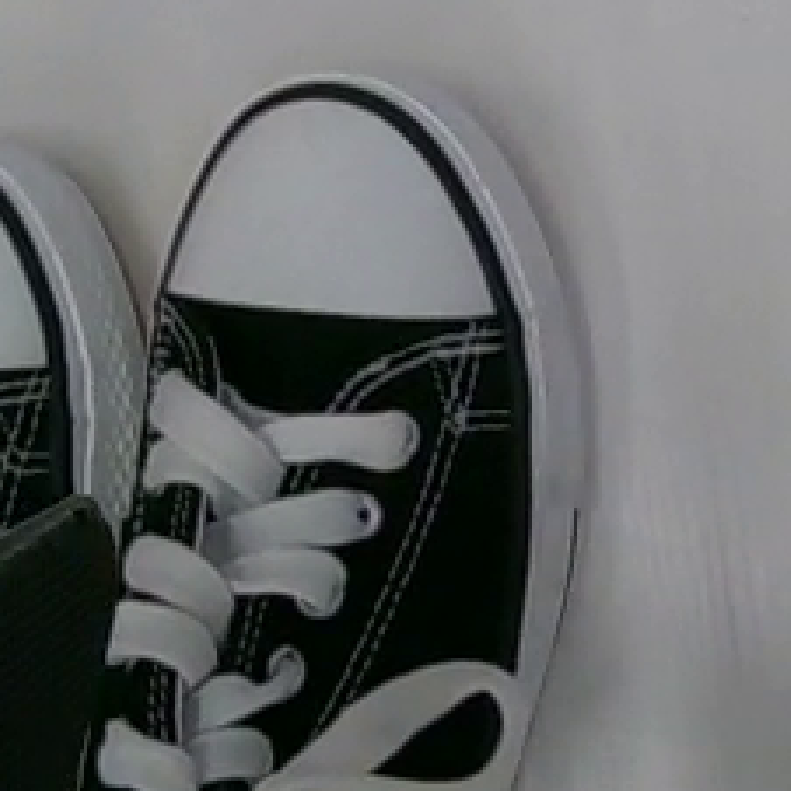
In the robot's view, is the white toe cap at pixel (323, 215) narrower than 9 cm? (yes/no)

yes

In the photo, compared with the white toe cap at pixel (323, 215), is the shoe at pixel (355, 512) down or up?

down

